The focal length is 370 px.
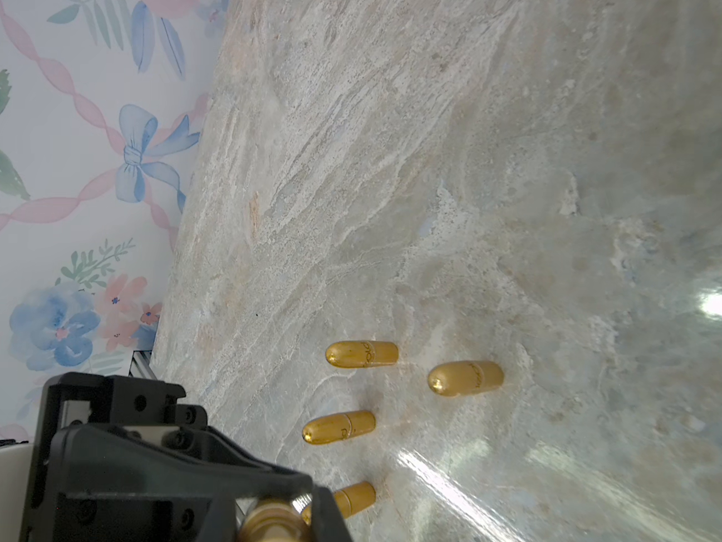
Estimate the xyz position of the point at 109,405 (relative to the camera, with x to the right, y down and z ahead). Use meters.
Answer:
(-0.107, 0.054, 0.138)

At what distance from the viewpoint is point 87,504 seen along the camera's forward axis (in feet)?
0.35

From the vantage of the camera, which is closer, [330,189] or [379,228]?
[379,228]

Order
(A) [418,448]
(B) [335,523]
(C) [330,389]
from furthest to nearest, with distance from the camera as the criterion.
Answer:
(C) [330,389] > (A) [418,448] > (B) [335,523]

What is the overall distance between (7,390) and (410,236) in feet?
2.20

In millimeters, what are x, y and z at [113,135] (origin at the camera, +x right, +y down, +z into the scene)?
(-387, -200, 527)

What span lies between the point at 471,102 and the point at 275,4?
0.32 meters

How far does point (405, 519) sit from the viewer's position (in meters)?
0.29

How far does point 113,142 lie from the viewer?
20.81 inches

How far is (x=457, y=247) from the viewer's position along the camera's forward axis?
0.968 feet

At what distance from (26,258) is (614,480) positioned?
693 mm

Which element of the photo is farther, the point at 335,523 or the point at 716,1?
the point at 716,1

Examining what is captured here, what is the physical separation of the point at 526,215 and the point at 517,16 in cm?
12.9

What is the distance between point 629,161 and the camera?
0.25m

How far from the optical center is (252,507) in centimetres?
8.2

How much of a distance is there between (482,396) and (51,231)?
2.005 feet

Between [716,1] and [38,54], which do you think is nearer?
[716,1]

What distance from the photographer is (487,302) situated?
0.912ft

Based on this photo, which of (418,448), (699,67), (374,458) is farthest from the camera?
(374,458)

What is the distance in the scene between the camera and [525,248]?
26.9cm

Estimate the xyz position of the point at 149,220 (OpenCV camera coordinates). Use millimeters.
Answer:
(-376, -85, 604)

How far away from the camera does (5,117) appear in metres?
0.42

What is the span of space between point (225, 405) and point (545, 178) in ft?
1.31
